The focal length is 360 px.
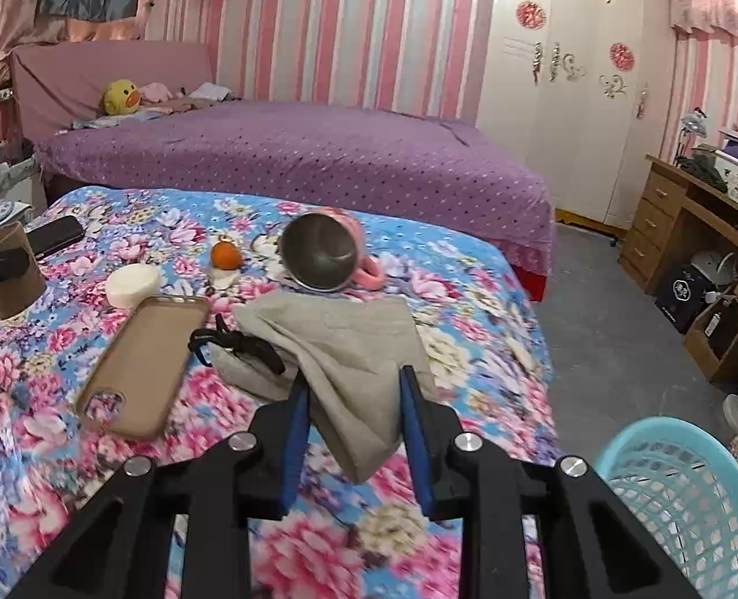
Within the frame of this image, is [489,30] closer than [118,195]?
No

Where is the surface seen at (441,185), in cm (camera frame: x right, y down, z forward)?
(20.7, -32.0, 95.7)

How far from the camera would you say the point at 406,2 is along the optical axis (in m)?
2.048

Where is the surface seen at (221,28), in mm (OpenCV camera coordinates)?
(-1252, -2340, 2202)

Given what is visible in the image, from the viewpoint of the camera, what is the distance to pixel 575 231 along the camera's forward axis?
2.230 metres

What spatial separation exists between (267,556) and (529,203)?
1043 millimetres

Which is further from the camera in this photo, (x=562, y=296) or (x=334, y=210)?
(x=562, y=296)

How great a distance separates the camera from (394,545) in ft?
0.516

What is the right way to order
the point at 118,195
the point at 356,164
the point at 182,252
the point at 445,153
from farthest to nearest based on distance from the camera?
the point at 445,153
the point at 356,164
the point at 118,195
the point at 182,252

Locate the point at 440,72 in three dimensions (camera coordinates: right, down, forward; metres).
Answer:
(0.589, -1.796, 2.370)

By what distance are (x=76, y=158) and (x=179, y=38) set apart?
1.903 m

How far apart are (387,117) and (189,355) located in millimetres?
1949

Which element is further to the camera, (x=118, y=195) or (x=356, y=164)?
(x=356, y=164)

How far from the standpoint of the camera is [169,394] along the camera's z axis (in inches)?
8.35

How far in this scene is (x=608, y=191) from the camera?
2.132m

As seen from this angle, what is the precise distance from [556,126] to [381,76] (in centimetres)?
141.3

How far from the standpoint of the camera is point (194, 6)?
1944 millimetres

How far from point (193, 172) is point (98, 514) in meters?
1.156

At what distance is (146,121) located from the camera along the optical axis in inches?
51.21

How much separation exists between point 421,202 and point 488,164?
26.9cm

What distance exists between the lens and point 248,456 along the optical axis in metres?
0.071

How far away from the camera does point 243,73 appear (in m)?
2.455

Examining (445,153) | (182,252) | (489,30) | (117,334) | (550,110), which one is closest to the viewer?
(117,334)
